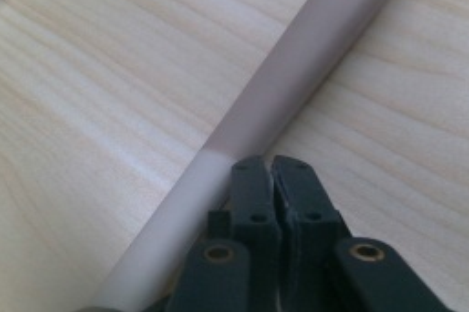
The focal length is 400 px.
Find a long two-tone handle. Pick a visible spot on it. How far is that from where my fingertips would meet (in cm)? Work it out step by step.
Where the fingertips would meet: pixel (264, 188), depth ≈ 11.2 cm
Long two-tone handle: pixel (345, 2), depth ≈ 12.4 cm
Ahead = object depth - fingertip depth = 12.4 - 11.2 = 1.2 cm
Right of the fingertips ≈ 2.7 cm
Down from the fingertips ≈ -5.8 cm
Total distance = √(ahead² + right² + down²) = √(1.2² + 2.7² + (-5.8)²) = 6.5 cm
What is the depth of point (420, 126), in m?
0.123
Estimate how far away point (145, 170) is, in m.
0.124
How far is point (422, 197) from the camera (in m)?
0.113
